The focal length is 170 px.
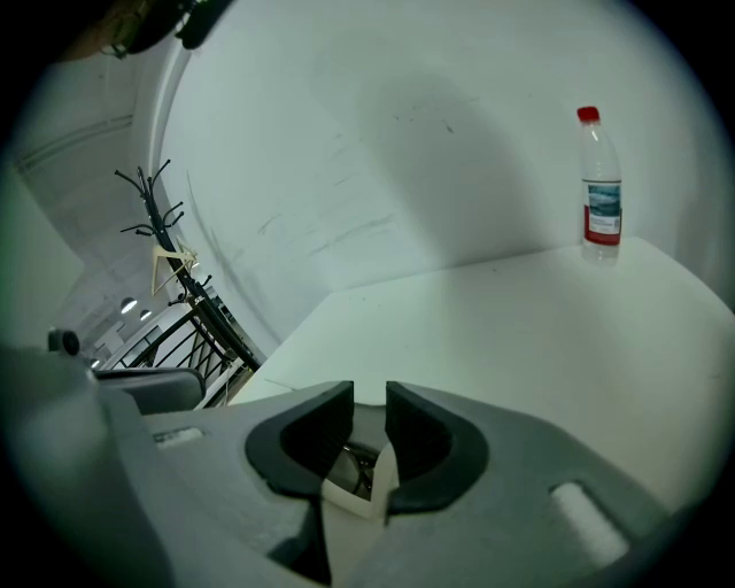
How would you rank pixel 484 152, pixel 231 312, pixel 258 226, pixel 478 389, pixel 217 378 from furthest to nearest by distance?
pixel 217 378
pixel 231 312
pixel 258 226
pixel 484 152
pixel 478 389

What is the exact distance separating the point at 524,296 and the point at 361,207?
0.358 m

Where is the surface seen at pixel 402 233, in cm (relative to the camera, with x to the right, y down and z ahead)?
(7.7, -12.8, 36.8)

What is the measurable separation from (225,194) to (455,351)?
2.962ft

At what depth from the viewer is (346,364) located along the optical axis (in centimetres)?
25.0

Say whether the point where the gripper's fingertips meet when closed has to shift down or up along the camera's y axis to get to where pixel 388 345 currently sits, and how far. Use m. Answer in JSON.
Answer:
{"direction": "down", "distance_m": 0.026}

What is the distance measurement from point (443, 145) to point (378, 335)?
36.0cm

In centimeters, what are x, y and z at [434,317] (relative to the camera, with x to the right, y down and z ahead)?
(10.3, 4.0, 25.5)

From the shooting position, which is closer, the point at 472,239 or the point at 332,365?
the point at 332,365

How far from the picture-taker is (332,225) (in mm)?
429

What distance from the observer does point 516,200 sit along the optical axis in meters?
0.236

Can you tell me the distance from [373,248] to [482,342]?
1.031 feet

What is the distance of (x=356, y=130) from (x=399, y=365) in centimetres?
44.0

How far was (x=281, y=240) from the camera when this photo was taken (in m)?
0.535

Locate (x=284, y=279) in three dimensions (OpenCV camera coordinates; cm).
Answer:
(-32.8, -4.7, 64.1)

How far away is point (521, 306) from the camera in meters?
0.189

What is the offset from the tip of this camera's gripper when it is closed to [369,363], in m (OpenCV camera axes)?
(0.009, 0.049, 0.127)

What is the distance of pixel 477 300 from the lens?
0.241 metres

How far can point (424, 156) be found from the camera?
0.267 meters

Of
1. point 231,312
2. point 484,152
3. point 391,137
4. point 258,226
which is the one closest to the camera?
point 484,152

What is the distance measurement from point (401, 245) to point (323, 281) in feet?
0.948

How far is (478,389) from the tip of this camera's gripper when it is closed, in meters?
0.128

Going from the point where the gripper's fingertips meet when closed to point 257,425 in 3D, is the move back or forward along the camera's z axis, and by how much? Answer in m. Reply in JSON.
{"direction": "back", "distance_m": 0.059}

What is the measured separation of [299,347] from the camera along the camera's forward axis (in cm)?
34.8

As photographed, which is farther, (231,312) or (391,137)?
(231,312)

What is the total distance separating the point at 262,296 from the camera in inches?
31.65
